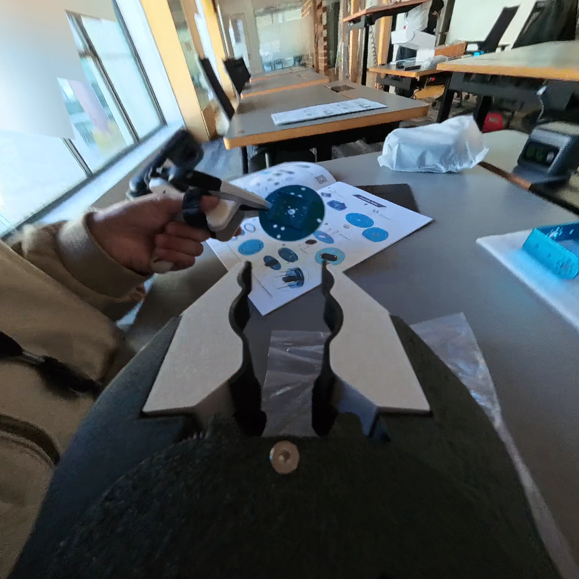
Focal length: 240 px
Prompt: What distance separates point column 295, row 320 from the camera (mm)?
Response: 260

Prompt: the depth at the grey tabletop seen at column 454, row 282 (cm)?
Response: 26.8

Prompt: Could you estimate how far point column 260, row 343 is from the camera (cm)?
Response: 24.4

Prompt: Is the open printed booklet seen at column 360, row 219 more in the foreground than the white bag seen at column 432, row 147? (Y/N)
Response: Y

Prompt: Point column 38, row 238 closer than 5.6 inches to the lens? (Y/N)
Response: N

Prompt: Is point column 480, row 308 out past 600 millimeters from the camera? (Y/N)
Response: N

